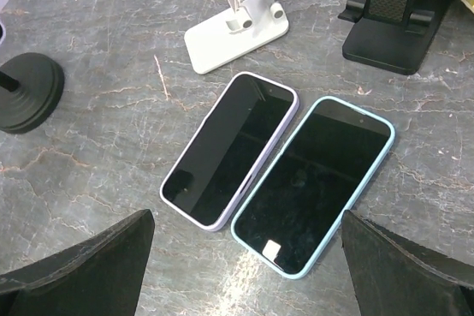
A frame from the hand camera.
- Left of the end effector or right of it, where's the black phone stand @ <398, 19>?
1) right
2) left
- 1) right
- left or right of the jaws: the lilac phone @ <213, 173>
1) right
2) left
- 2) left
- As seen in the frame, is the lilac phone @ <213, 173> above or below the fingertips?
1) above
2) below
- 1) above
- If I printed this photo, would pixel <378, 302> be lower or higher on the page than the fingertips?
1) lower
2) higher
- 1) lower
